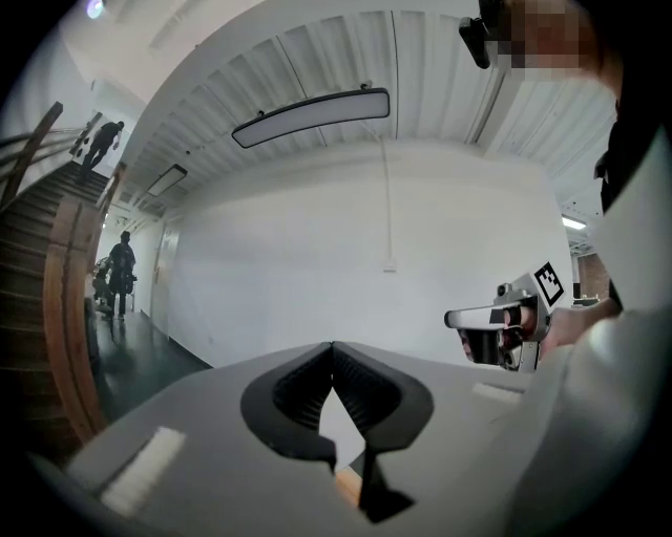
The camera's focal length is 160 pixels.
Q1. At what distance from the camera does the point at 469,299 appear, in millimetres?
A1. Around 916 millimetres.

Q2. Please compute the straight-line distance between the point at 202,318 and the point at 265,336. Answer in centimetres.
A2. The distance is about 99 centimetres.

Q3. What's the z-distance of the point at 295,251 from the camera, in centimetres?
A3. About 133 centimetres.

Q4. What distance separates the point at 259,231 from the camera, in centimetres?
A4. About 147 centimetres.

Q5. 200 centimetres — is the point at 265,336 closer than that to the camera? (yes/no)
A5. Yes

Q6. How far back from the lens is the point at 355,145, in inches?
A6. The depth is 54 inches.

